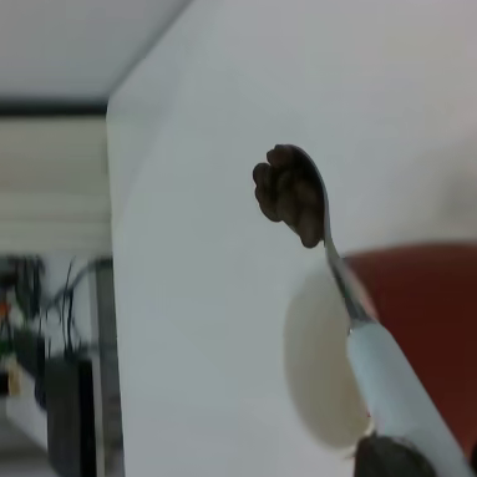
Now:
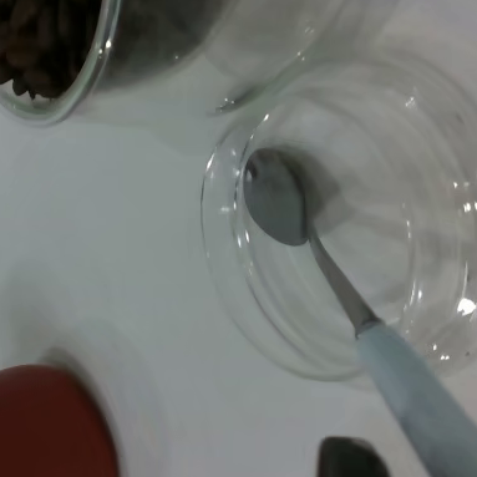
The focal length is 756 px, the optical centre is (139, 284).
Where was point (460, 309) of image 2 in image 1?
out of view
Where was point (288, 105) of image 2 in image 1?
out of view
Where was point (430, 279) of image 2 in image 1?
out of view
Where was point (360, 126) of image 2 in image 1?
out of view
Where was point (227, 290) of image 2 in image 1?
out of view
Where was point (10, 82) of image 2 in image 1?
out of view
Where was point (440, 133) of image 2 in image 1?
out of view
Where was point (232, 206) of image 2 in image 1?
out of view
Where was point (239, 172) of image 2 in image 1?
out of view
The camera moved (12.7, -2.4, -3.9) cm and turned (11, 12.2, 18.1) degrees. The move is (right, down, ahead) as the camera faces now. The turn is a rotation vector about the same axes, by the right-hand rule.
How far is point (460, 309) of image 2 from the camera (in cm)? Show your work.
Match in image 1: out of view, so can't triangulate
Depth ≈ 18.1 cm
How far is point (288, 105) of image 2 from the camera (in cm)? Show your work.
Match in image 1: out of view, so can't triangulate
Depth ≈ 20.8 cm
